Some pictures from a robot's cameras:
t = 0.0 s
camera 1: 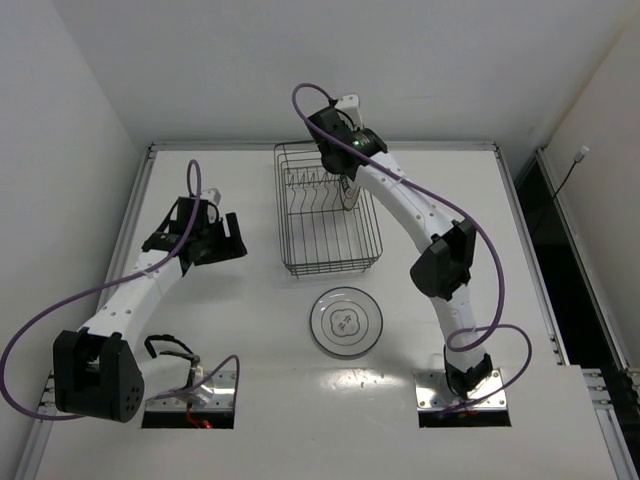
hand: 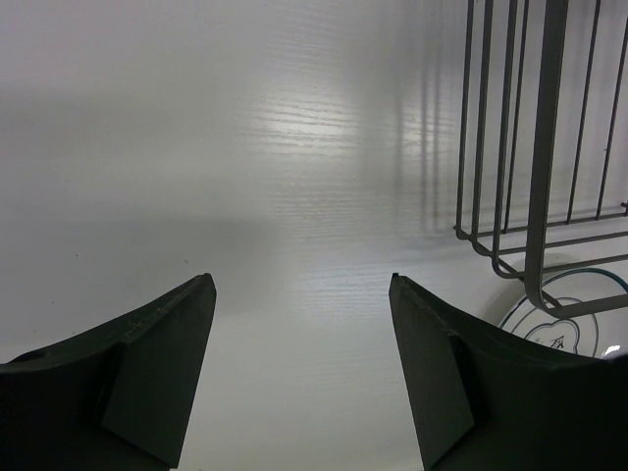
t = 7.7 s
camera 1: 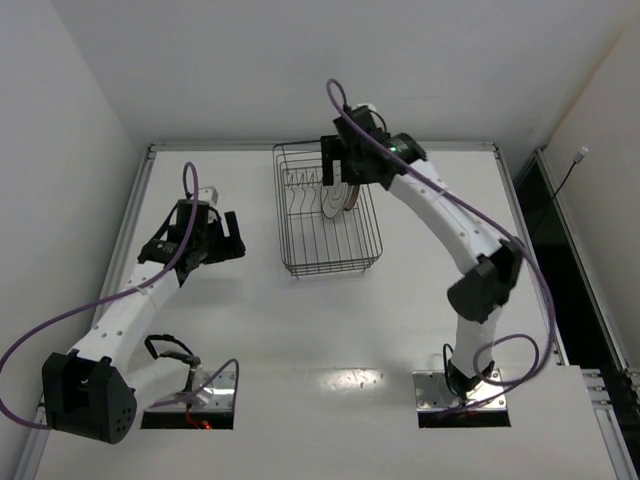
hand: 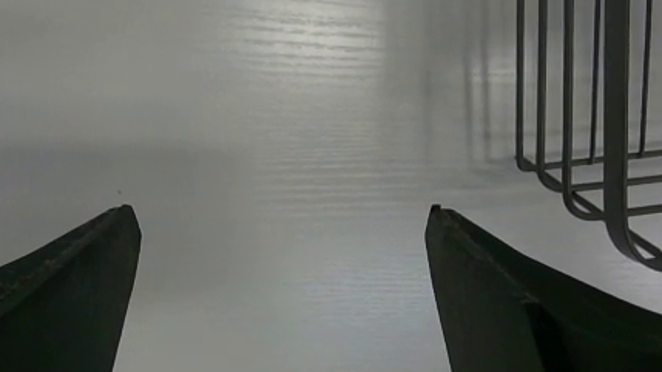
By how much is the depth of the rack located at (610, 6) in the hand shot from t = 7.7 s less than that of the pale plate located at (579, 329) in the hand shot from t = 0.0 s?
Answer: 16.5 centimetres
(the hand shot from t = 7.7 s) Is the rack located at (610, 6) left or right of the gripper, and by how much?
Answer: right: 10.5 centimetres
